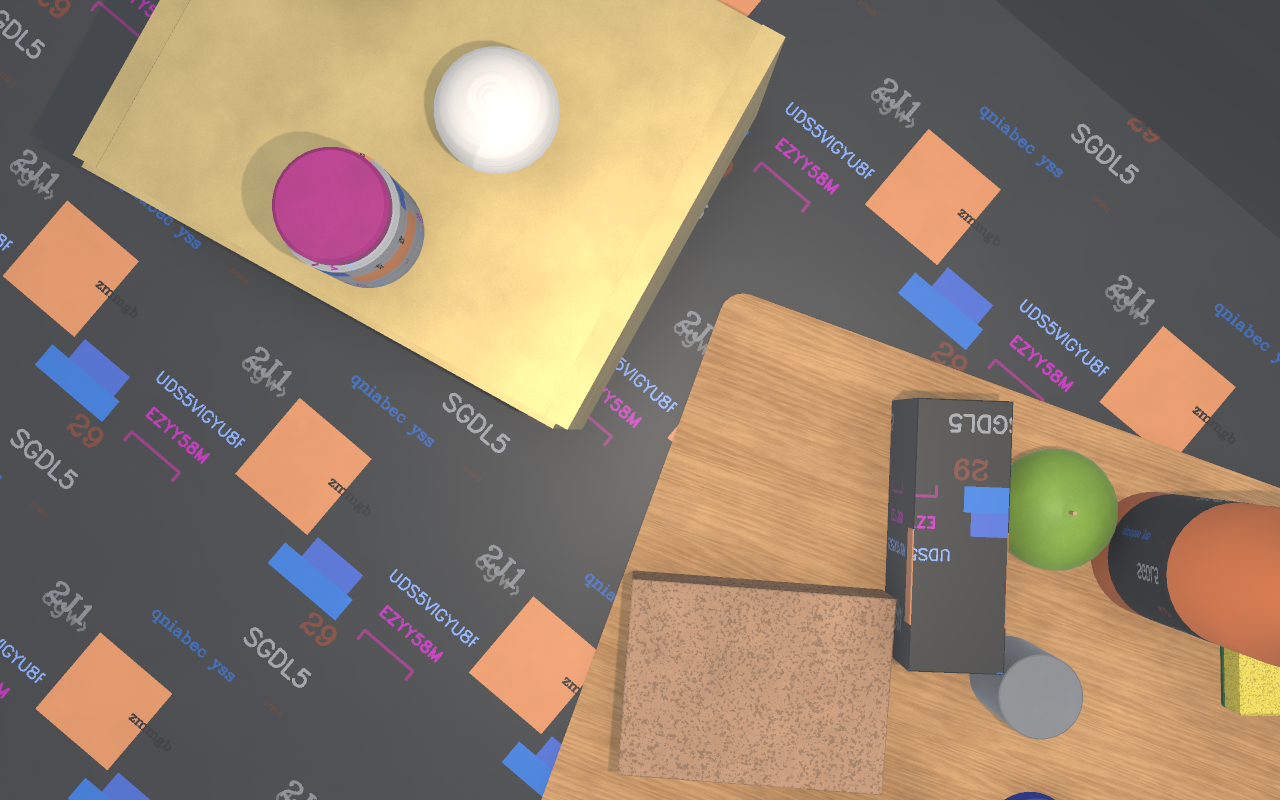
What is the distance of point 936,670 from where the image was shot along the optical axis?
968 millimetres

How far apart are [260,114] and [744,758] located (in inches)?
20.15

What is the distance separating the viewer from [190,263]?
1.08 metres

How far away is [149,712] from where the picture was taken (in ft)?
3.51

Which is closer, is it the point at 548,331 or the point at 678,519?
the point at 548,331

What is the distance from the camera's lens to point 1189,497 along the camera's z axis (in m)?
0.99

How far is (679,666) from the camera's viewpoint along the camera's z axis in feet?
3.30

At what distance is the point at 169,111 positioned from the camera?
86.1 centimetres

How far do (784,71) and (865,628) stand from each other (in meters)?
0.40

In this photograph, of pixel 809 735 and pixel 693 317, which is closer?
pixel 809 735

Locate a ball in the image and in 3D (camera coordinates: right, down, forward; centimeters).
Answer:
(496, 110), at (-7.5, -15.2, 79.3)

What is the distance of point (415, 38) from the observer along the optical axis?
2.828 ft

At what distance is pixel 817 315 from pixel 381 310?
348mm

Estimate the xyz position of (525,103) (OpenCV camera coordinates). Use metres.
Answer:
(-0.060, -0.156, 0.797)

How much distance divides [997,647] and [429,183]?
0.46 metres

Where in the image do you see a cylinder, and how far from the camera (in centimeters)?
(1031,691), 98.0 centimeters

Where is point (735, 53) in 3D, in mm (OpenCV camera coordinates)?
(54, -197, 862)

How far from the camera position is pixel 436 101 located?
81.3 cm

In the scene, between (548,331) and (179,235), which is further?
(179,235)
